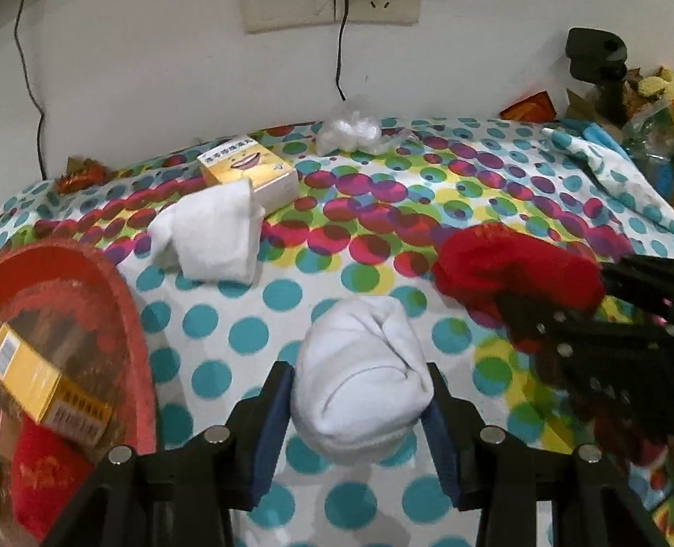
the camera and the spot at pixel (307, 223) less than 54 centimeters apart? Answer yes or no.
yes
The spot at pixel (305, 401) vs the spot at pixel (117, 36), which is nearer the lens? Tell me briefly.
Should be the spot at pixel (305, 401).
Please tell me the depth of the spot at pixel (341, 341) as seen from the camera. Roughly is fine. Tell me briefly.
Approximately 11 centimeters.
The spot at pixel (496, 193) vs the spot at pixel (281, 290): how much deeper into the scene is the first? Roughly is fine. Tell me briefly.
About 6 centimeters further away.
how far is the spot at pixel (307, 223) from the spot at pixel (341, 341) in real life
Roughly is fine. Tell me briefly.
About 15 centimeters apart.
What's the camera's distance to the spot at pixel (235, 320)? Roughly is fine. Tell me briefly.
20 centimeters from the camera.
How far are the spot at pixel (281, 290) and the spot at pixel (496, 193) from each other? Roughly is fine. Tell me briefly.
20 centimeters or so.
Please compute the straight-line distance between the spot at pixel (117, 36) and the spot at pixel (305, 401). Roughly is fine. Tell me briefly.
Roughly 36 centimeters.
